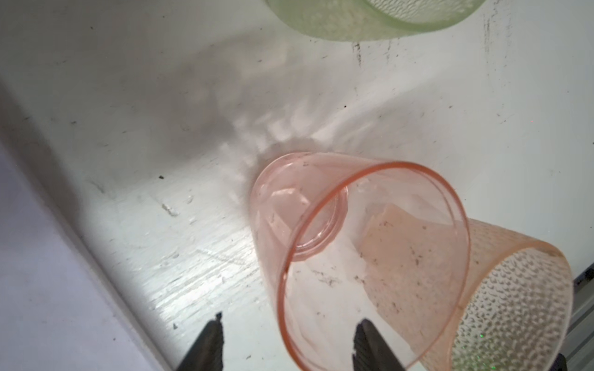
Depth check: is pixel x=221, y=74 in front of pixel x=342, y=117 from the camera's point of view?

Yes

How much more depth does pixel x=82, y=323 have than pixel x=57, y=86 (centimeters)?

2.3

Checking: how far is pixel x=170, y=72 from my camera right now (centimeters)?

13.3

